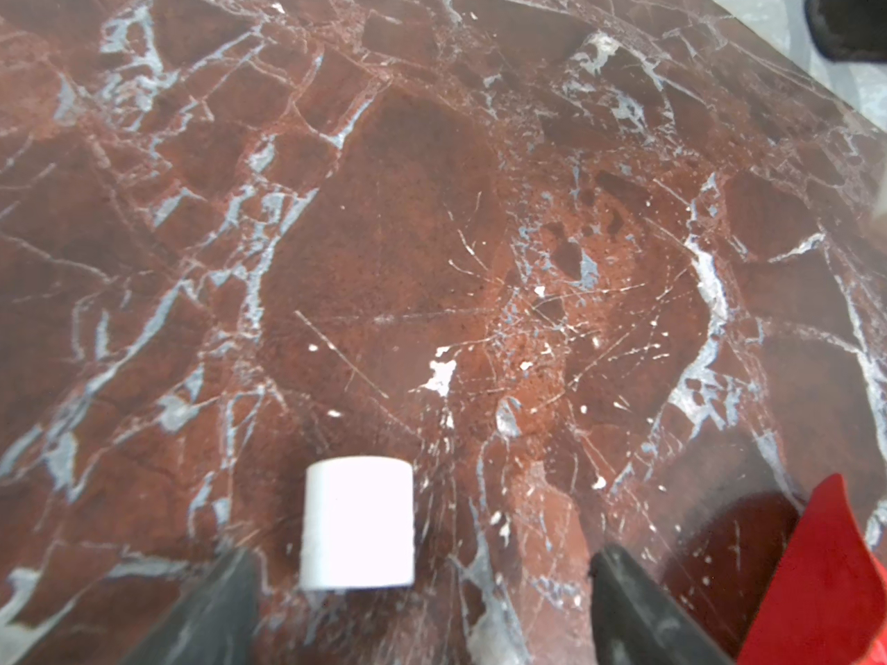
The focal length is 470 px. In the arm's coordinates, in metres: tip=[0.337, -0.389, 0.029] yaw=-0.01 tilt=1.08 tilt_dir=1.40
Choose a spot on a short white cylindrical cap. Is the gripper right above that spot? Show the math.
Short white cylindrical cap: pixel (356, 525)
Spot straight below the gripper: (418, 572)
Offset right in the picture ≈ -0.015 m
Offset up in the picture ≈ 0.007 m
Picture right, in the arm's axes = (cos(yaw), sin(yaw)) = (cos(-0.01), sin(-0.01)) = (1.000, -0.010)
Picture up, in the arm's axes = (-sin(yaw), cos(yaw)) = (0.010, 1.000)
Move = offset right × picture right + offset up × picture up = -0.015 × (1.000, -0.010) + 0.007 × (0.010, 1.000) = (-0.015, 0.007) m
Target = tip + move = (0.337, -0.389) + (-0.015, 0.007) = (0.322, -0.382) m
Length of the move = √((-0.015)² + 0.007²) = 0.017 m
Lined up (within 0.02 m)? 0.017 < 0.02, so yes
